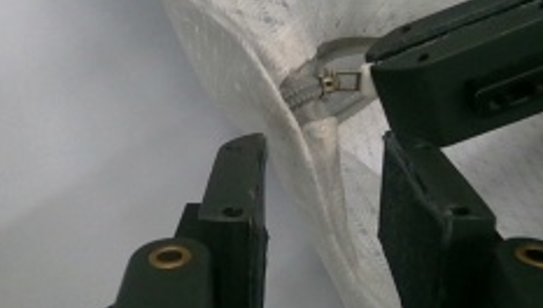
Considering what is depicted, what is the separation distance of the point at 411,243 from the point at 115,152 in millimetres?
121

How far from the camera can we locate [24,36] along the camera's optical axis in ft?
0.63

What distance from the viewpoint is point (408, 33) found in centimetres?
11.8

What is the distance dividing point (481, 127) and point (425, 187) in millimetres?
39

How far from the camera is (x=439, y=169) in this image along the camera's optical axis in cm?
8.5

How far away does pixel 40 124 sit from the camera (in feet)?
0.57

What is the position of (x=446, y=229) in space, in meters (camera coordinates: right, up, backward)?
(0.024, -0.011, -0.070)

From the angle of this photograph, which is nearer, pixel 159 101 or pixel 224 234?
pixel 224 234

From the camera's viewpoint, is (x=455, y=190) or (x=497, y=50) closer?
(x=455, y=190)

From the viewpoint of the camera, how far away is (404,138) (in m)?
0.10

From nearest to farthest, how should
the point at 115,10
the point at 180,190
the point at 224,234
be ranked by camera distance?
the point at 224,234
the point at 180,190
the point at 115,10

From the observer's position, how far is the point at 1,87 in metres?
0.18

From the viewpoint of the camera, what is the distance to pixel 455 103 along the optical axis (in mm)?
108

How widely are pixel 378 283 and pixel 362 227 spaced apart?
0.74 inches

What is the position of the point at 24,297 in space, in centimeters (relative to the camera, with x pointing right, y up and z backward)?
(-7.3, -4.2, -14.9)

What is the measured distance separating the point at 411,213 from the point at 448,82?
0.120ft

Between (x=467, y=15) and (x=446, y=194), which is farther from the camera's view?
(x=467, y=15)

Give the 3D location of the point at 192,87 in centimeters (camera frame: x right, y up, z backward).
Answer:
(-3.0, 2.5, -19.0)

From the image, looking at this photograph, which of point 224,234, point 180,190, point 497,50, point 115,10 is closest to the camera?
point 224,234

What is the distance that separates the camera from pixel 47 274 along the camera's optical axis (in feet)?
0.50

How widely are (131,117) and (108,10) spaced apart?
5.1 cm

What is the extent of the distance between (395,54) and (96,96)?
115 millimetres

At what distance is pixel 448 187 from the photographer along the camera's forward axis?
0.08m
